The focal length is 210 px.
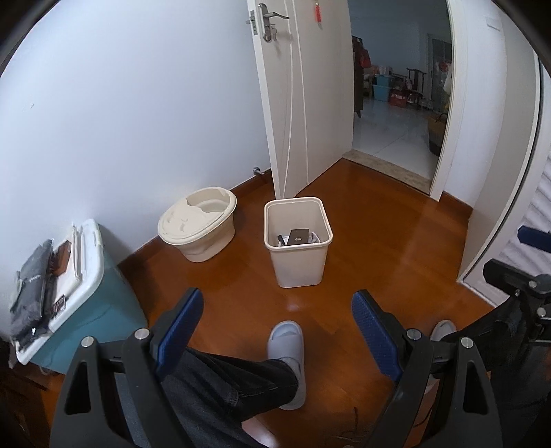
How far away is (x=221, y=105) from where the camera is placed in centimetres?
88.2

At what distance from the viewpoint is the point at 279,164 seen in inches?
38.74

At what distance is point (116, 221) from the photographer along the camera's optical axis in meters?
0.76

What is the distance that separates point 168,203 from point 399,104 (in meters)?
4.70

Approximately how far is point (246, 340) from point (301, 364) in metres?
0.21

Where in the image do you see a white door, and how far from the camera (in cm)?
(303, 96), 88.9 cm

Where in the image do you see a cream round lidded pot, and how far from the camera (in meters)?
[198, 222], 0.816 meters

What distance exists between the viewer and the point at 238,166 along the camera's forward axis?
114.8 centimetres

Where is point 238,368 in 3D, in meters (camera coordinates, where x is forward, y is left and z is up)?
(0.271, 0.055, -0.207)

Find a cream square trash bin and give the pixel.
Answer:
(297, 241)

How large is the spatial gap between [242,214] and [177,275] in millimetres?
480

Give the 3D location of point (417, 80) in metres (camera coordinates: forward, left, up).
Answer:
(2.926, -3.176, 3.377)

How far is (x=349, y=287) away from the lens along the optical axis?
75.6cm

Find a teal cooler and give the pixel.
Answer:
(79, 303)

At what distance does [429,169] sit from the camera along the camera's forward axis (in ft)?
4.41

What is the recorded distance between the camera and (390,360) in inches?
2.62

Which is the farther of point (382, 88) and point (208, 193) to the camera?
point (382, 88)

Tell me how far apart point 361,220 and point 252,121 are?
0.80 m

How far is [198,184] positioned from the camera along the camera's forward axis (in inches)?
39.83

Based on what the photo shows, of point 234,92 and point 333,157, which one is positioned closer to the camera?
point 234,92

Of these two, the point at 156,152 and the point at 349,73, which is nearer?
the point at 156,152
